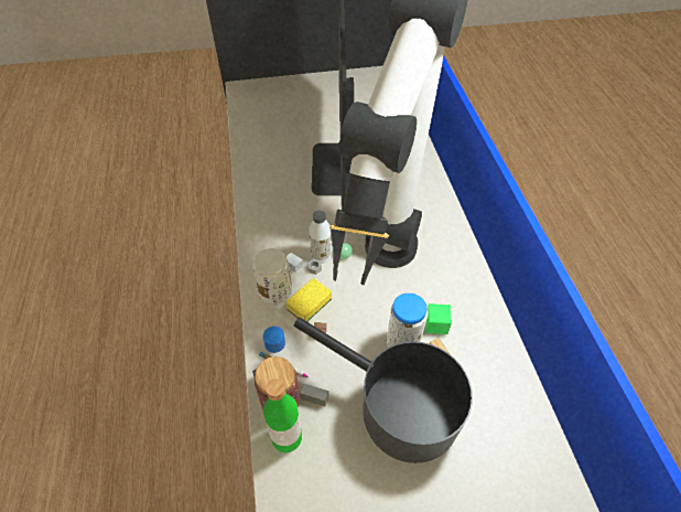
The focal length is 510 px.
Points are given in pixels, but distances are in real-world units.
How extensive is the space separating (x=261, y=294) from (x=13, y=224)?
1.917 metres

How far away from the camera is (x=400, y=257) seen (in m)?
1.236

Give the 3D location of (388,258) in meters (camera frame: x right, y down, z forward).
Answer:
(0.116, 0.007, 1.234)

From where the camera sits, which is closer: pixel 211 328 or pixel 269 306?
pixel 269 306

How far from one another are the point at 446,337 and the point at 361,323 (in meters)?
0.191

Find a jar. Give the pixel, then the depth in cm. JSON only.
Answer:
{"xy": [407, 319], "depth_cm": 99.9}

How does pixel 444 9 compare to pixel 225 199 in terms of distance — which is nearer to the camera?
pixel 444 9

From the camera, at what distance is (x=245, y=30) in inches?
64.32

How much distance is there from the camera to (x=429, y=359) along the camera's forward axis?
1.037 metres

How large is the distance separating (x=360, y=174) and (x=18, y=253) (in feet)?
6.936

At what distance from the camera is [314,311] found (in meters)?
1.162

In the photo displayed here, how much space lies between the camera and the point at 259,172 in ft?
4.837

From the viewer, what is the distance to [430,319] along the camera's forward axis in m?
1.112

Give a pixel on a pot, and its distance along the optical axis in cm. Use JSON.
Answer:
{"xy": [409, 396], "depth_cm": 105.0}

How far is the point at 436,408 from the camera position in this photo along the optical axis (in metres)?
1.034

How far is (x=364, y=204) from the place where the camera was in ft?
2.944

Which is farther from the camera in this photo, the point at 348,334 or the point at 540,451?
the point at 348,334

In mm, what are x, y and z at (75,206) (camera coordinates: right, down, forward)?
(-1317, -243, 2535)

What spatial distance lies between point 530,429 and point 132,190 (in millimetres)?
2252

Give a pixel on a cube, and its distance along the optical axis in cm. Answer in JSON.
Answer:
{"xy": [439, 319], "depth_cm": 111.2}
